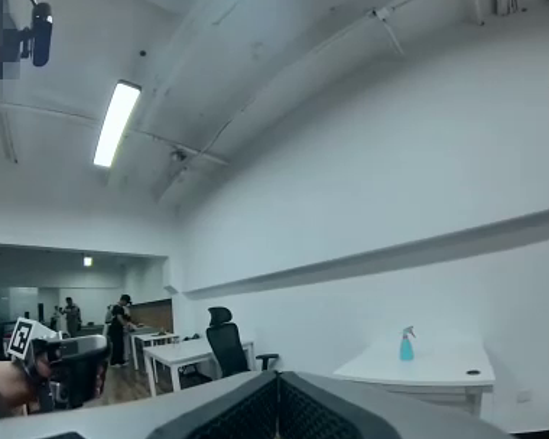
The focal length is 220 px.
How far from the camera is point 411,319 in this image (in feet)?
4.080

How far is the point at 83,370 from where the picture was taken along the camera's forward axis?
0.201m

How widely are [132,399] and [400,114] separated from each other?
421.5 cm

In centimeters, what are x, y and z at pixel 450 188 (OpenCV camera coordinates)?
(107.3, -23.8, 115.6)

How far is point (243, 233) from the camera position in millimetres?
2444

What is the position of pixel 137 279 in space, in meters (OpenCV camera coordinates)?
(-4.015, 1.604, 5.603)

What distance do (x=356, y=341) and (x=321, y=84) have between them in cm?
233.5

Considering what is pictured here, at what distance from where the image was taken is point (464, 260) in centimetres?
111.5

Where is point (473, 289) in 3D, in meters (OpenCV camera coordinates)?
(1.251, 0.374, 1.031)

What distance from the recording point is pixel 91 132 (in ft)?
7.545

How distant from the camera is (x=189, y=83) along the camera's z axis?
206.4 centimetres

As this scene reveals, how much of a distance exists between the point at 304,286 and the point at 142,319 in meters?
5.756

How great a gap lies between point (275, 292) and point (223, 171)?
1813 millimetres

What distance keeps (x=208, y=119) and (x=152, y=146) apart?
2.963 ft

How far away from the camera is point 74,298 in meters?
4.487

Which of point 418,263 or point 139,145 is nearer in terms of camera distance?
point 418,263

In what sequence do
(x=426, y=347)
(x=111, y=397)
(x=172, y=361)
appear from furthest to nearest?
(x=111, y=397)
(x=172, y=361)
(x=426, y=347)

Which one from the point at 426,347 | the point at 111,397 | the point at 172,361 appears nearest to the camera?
the point at 426,347

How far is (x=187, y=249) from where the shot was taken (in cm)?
340.9

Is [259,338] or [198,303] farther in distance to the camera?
[198,303]

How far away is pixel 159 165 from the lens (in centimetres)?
315.7

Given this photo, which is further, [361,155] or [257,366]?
[257,366]

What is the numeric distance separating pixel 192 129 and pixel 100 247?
86.69 inches
